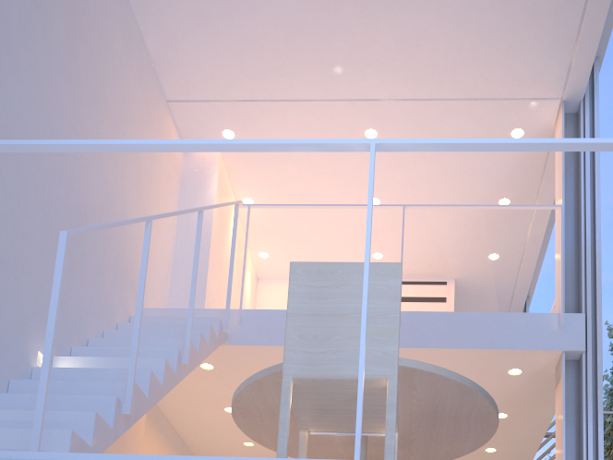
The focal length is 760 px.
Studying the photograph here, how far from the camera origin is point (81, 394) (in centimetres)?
208

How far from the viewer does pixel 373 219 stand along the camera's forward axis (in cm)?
454

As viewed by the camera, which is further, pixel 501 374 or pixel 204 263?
pixel 204 263

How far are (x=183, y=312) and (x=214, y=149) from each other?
2.15 meters

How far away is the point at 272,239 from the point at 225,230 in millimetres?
560

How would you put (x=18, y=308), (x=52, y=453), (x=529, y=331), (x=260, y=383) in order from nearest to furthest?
(x=52, y=453) < (x=260, y=383) < (x=18, y=308) < (x=529, y=331)

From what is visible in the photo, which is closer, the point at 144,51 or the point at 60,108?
the point at 60,108

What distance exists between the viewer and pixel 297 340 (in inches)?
52.1

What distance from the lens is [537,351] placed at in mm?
3132

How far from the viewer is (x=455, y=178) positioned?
424 centimetres

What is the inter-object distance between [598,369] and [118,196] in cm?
198

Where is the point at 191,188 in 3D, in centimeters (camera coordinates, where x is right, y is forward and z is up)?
(-54, 412, 17)

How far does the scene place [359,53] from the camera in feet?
12.2

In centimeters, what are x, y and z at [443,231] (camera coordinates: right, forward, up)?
(75, 457, 0)

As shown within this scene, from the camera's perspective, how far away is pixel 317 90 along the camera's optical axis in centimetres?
390

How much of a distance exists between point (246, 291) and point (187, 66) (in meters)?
1.31

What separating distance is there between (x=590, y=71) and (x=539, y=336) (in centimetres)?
114

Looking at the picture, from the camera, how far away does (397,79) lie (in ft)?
12.5

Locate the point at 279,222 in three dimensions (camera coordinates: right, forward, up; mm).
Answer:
(-149, 4634, 34)

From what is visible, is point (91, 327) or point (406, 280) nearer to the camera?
point (91, 327)

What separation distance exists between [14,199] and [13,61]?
0.37 metres

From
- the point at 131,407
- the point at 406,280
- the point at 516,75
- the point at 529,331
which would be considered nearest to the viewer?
the point at 131,407

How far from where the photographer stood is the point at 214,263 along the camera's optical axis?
398cm
